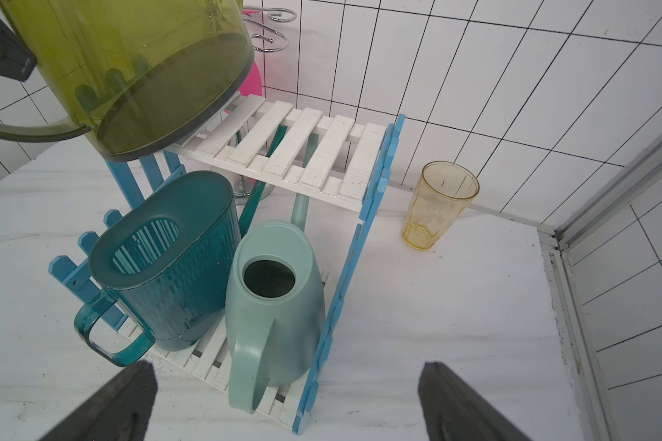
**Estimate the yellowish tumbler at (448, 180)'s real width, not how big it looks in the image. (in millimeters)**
The physical width of the yellowish tumbler at (448, 180) comes out to 77 mm.

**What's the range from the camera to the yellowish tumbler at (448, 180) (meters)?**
The z-distance from the camera to the yellowish tumbler at (448, 180) is 0.465 m.

